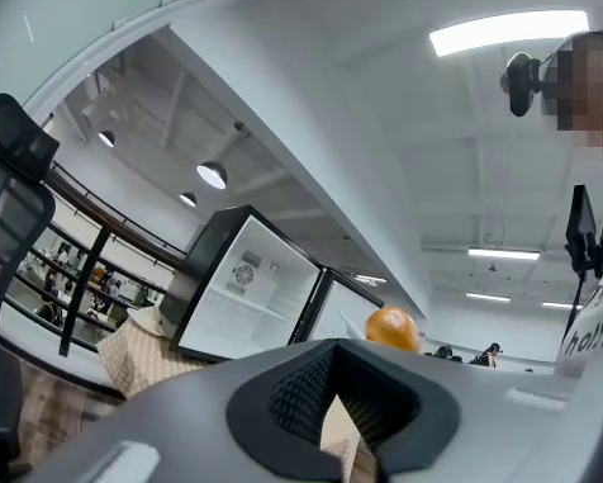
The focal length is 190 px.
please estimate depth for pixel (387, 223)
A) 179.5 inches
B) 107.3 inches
B)
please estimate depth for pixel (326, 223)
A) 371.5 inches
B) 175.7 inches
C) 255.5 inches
B)
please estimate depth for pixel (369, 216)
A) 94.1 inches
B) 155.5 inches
A)
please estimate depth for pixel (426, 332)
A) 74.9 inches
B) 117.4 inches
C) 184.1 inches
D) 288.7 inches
C)
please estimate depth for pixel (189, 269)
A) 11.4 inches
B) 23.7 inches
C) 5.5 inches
B)
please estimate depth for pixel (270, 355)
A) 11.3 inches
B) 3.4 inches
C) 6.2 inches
B)
